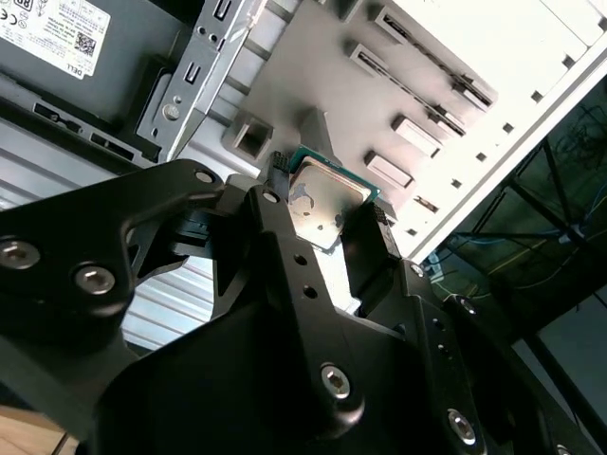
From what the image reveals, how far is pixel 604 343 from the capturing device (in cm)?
113.1

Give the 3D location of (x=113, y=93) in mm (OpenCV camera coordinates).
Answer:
(-115, -80, 227)

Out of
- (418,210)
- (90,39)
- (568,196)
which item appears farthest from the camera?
(568,196)

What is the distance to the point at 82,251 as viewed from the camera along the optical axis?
0.223 feet

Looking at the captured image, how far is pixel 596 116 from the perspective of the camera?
1.25 metres

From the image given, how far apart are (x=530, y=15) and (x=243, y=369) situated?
17.00 inches

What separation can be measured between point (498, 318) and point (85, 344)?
192.1 centimetres

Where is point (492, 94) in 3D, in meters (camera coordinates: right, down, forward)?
(0.186, -0.128, 0.364)

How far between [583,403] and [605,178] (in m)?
0.80

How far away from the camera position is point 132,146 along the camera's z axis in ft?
0.77

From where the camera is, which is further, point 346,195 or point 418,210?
point 418,210

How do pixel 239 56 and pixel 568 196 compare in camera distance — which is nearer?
pixel 239 56

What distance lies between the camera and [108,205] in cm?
8.1

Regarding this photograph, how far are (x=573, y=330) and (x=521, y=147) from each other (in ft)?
3.66

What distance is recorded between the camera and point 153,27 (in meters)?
0.21

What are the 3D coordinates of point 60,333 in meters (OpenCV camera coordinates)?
(-0.039, 0.017, 0.059)

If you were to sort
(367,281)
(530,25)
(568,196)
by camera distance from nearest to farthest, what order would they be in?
(367,281) → (530,25) → (568,196)

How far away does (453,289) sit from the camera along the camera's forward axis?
1604 mm

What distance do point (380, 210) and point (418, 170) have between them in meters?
0.29

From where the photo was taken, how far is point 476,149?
0.42 m

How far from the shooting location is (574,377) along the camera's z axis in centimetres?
117.5

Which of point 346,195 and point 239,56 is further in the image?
point 239,56

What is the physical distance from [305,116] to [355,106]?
5.2 cm
